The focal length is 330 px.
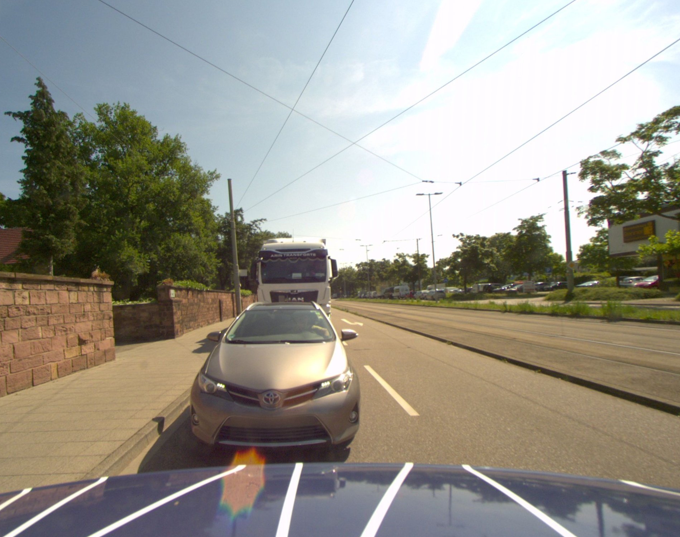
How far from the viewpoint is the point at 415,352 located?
9.20 metres

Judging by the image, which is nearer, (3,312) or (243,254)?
(3,312)

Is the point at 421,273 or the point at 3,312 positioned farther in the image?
the point at 421,273

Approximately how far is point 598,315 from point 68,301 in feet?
56.3

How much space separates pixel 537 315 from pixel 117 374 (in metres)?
17.3

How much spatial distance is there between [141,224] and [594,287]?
135 feet

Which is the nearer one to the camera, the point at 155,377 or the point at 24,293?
the point at 24,293

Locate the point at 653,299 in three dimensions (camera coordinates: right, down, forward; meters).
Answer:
(19.49, 2.15, 23.24)

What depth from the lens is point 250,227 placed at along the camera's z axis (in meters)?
37.6

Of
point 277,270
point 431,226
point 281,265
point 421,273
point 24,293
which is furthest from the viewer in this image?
point 421,273

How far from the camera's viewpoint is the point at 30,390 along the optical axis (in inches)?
187

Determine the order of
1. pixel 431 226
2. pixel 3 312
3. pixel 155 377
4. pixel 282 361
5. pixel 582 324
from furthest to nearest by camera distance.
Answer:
pixel 431 226
pixel 582 324
pixel 155 377
pixel 3 312
pixel 282 361

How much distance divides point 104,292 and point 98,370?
1.86 m

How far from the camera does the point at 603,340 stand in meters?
9.71

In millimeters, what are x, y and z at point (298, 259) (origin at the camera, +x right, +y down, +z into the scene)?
(-1446, -286, 10587)

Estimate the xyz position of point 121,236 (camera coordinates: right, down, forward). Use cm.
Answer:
(-1576, -232, 2181)

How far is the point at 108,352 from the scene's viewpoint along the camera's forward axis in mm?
7098

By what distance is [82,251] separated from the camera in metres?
30.1

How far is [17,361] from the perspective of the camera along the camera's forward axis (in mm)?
4571

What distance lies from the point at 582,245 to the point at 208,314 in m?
61.1

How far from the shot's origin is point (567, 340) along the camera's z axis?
1003cm

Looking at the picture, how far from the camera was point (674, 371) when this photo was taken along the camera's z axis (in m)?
6.36

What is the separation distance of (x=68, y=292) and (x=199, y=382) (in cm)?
519
